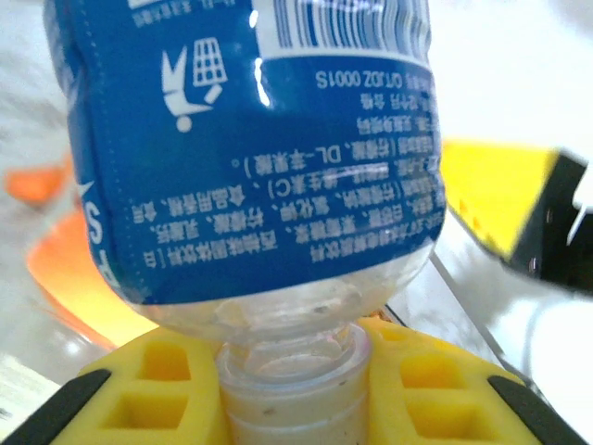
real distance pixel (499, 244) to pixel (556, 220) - 1.2 in
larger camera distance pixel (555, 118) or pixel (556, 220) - pixel (555, 118)
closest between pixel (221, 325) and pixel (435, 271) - pixel (221, 325)
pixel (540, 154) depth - 6.8 in
